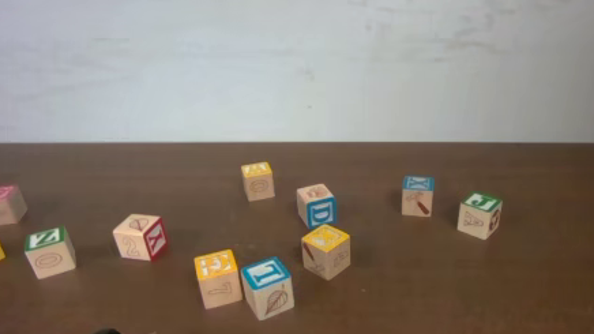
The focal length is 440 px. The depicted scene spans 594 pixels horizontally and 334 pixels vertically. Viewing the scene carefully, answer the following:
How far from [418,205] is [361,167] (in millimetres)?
130

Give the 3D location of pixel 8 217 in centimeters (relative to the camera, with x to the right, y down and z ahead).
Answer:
(-30.0, 5.4, 49.2)

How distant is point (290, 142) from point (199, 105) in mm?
136

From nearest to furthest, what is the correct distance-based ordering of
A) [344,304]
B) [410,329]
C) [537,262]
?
[410,329]
[344,304]
[537,262]

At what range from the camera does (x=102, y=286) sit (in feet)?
1.268

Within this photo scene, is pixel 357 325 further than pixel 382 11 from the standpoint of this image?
No

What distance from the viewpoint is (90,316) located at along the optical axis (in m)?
0.355

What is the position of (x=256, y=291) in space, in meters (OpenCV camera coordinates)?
(-0.028, 0.090, 0.318)

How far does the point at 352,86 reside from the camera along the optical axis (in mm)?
592

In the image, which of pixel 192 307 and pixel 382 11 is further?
pixel 382 11

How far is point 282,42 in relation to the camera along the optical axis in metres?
0.581

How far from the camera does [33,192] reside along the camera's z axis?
0.558 m

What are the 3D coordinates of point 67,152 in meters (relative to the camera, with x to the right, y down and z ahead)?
(-0.324, -0.020, 0.666)

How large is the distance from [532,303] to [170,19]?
1.716 feet

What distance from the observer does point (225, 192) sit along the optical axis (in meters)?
0.520

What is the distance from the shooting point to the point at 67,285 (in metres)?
0.393

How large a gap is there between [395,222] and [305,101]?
0.244 metres

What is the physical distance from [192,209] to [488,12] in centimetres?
41.6

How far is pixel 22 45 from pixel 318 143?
415 mm

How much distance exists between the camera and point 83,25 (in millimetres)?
612

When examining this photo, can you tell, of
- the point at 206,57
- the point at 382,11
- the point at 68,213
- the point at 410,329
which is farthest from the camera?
the point at 206,57

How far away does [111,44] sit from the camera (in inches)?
24.37

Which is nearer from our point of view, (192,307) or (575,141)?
(192,307)
